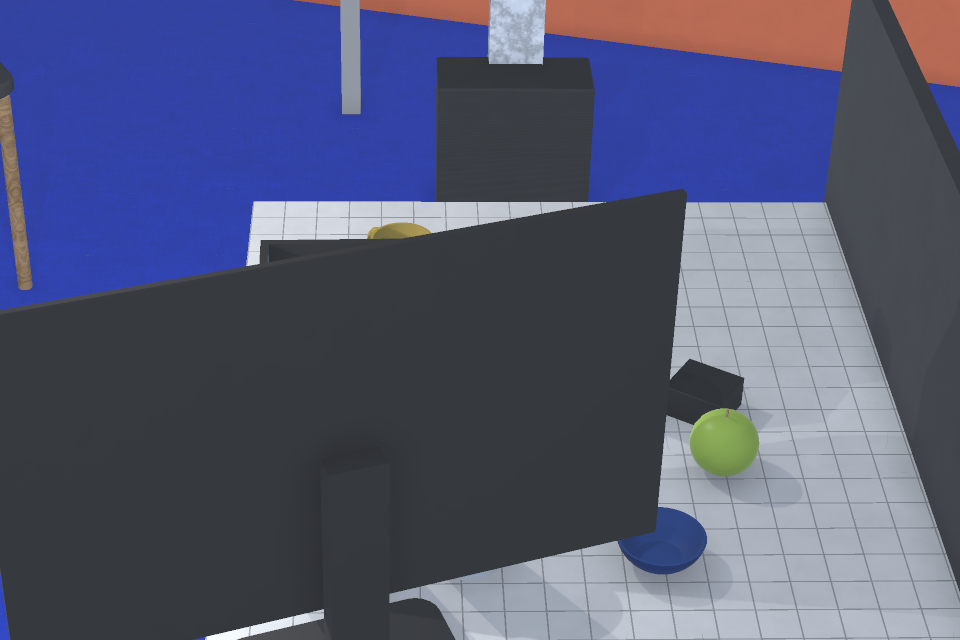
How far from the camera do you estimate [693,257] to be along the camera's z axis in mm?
2572

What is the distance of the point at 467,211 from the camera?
2.65 m

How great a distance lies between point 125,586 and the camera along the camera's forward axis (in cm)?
176.3

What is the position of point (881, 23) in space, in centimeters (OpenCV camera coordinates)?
(47.1, -34.8, 238.6)

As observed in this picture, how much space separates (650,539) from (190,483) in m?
0.57

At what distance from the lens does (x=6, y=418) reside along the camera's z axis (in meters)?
1.62

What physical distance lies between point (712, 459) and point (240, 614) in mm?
587

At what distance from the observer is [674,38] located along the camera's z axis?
16.359 feet

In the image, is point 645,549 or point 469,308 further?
point 645,549

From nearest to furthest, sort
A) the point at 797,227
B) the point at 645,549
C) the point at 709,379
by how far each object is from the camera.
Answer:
the point at 645,549, the point at 709,379, the point at 797,227

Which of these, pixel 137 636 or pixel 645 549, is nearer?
pixel 137 636

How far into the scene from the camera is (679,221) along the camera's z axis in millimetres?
1765

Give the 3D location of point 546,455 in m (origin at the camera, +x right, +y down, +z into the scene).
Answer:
(0.061, 0.124, 1.858)

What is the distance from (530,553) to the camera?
1919 mm

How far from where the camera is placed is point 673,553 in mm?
2091

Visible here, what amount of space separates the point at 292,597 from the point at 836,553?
600 mm

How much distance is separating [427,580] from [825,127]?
3006 mm
